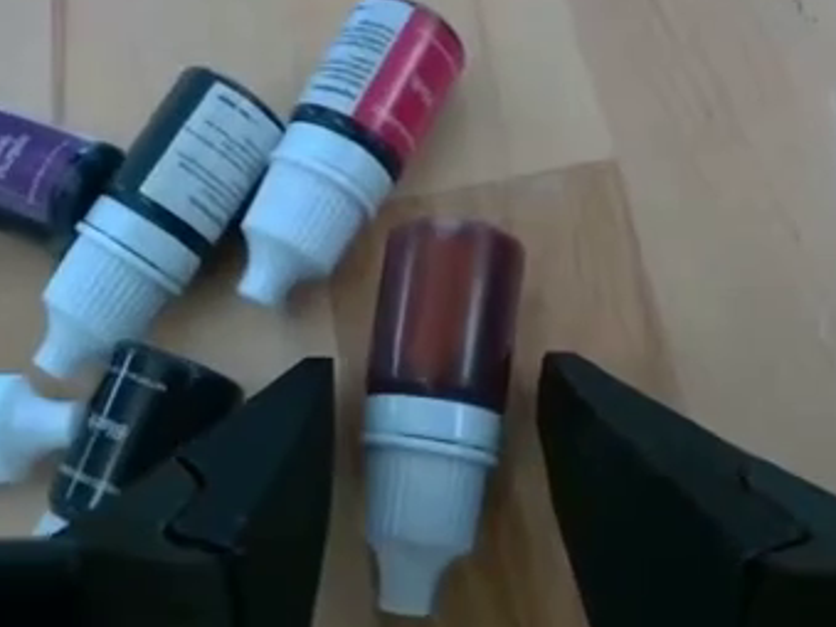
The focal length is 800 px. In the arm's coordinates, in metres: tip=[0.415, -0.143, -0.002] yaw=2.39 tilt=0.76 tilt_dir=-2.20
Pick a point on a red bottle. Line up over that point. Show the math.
Red bottle: pixel (440, 361)
Where the gripper would land: (444, 396)
Error right in the picture ≈ 0.000 m
Error up in the picture ≈ 0.001 m
Picture right, in the arm's axes = (cos(yaw), sin(yaw)) = (cos(2.39), sin(2.39)) = (-0.731, 0.683)
Picture up, in the arm's axes = (-sin(yaw), cos(yaw)) = (-0.683, -0.731)
Move = error right × picture right + error up × picture up = 0.000 × (-0.731, 0.683) + 0.001 × (-0.683, -0.731) = (-0.001, -0.001) m
Target = tip + move = (0.415, -0.143) + (-0.001, -0.001) = (0.414, -0.144) m
Length of the move = √((-0.001)² + (-0.001)²) = 0.001 m
Lined up to begin with (within 0.02 m)? 0.001 < 0.02, so yes
